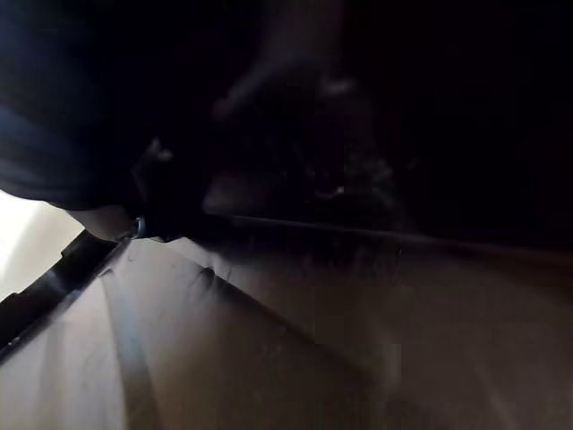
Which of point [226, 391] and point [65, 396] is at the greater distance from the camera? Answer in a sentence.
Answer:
Of point [226, 391] and point [65, 396], the more remote from the camera is point [65, 396].
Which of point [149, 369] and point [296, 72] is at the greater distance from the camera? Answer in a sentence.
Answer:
Of point [149, 369] and point [296, 72], the more remote from the camera is point [149, 369].
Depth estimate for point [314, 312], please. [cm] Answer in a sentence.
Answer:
From the lens, point [314, 312] is about 7.0 cm away.
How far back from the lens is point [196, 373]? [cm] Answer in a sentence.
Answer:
From where the picture was taken, point [196, 373] is about 7.8 cm away.
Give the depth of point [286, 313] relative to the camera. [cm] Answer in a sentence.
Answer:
Seen from the camera, point [286, 313] lies at a depth of 7.4 cm.
